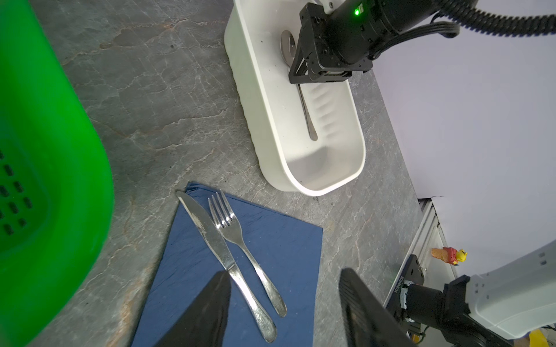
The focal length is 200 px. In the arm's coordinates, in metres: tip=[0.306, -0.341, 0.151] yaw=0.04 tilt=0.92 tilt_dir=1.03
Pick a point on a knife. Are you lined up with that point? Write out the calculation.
Knife: pixel (219, 246)
Going straight down, the gripper lands at: (202, 255)
Offset right in the image ≈ 0.017 m
Offset up in the image ≈ 0.007 m
Image right, in the arm's axes = (cos(yaw), sin(yaw)) = (cos(0.04), sin(0.04)) = (0.999, 0.040)
Image up, in the arm's axes = (-sin(yaw), cos(yaw)) = (-0.040, 0.999)
Move = offset right × image right + offset up × image up = 0.017 × (0.999, 0.040) + 0.007 × (-0.040, 0.999) = (0.017, 0.008) m
Target = tip + move = (0.306, -0.341) + (0.017, 0.008) = (0.323, -0.333) m
Length of the move = √(0.017² + 0.008²) = 0.019 m
Lined up (within 0.02 m)? 0.019 < 0.02, so yes
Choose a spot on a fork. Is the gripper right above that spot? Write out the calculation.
Fork: pixel (237, 237)
Going straight down, the gripper lands at: (202, 255)
Offset right in the image ≈ 0.038 m
Offset up in the image ≈ 0.015 m
Image right, in the arm's axes = (cos(yaw), sin(yaw)) = (cos(0.04), sin(0.04)) = (0.999, 0.040)
Image up, in the arm's axes = (-sin(yaw), cos(yaw)) = (-0.040, 0.999)
Move = offset right × image right + offset up × image up = 0.038 × (0.999, 0.040) + 0.015 × (-0.040, 0.999) = (0.037, 0.017) m
Target = tip + move = (0.306, -0.341) + (0.037, 0.017) = (0.343, -0.324) m
Length of the move = √(0.037² + 0.017²) = 0.041 m
Lined up (within 0.02 m)? 0.041 ≥ 0.02, so no
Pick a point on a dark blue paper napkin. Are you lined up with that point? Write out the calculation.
Dark blue paper napkin: pixel (279, 240)
Going straight down, the gripper lands at: (202, 255)
Offset right in the image ≈ 0.095 m
Offset up in the image ≈ 0.010 m
Image right, in the arm's axes = (cos(yaw), sin(yaw)) = (cos(0.04), sin(0.04)) = (0.999, 0.040)
Image up, in the arm's axes = (-sin(yaw), cos(yaw)) = (-0.040, 0.999)
Move = offset right × image right + offset up × image up = 0.095 × (0.999, 0.040) + 0.010 × (-0.040, 0.999) = (0.095, 0.014) m
Target = tip + move = (0.306, -0.341) + (0.095, 0.014) = (0.401, -0.327) m
Length of the move = √(0.095² + 0.014²) = 0.096 m
Lined up (within 0.02 m)? 0.096 ≥ 0.02, so no
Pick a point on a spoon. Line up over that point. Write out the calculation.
Spoon: pixel (307, 114)
Going straight down, the gripper lands at: (202, 255)
Offset right in the image ≈ 0.146 m
Offset up in the image ≈ 0.192 m
Image right, in the arm's axes = (cos(yaw), sin(yaw)) = (cos(0.04), sin(0.04)) = (0.999, 0.040)
Image up, in the arm's axes = (-sin(yaw), cos(yaw)) = (-0.040, 0.999)
Move = offset right × image right + offset up × image up = 0.146 × (0.999, 0.040) + 0.192 × (-0.040, 0.999) = (0.138, 0.198) m
Target = tip + move = (0.306, -0.341) + (0.138, 0.198) = (0.444, -0.143) m
Length of the move = √(0.138² + 0.198²) = 0.241 m
Lined up to begin with (within 0.02 m)? 0.241 ≥ 0.02, so no
